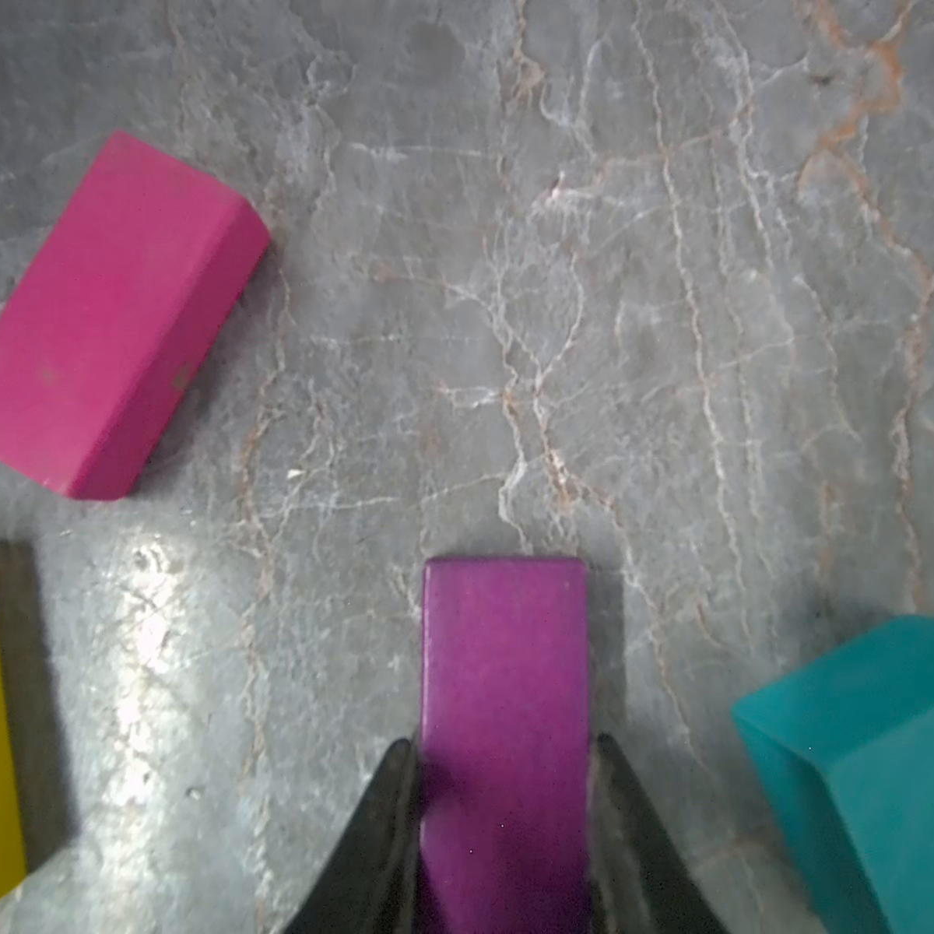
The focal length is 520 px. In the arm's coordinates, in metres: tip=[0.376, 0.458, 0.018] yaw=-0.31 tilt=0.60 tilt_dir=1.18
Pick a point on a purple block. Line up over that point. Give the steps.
Purple block: at (503, 638)
Where the gripper would land: (503, 763)
Gap right in the picture ≈ 0.000 m
Gap up in the picture ≈ 0.022 m
Picture right, in the arm's axes = (cos(yaw), sin(yaw)) = (cos(-0.31), sin(-0.31)) = (0.952, -0.305)
Picture up, in the arm's axes = (-sin(yaw), cos(yaw)) = (0.305, 0.952)
Move = gap right × picture right + gap up × picture up = 0.000 × (0.952, -0.305) + 0.022 × (0.305, 0.952) = (0.007, 0.021) m
Target = tip + move = (0.376, 0.458) + (0.007, 0.021) = (0.383, 0.479) m
Distance to move = √(0.007² + 0.021²) = 0.022 m
Lined up before the move (within 0.02 m)? 0.022 ≥ 0.02, so no
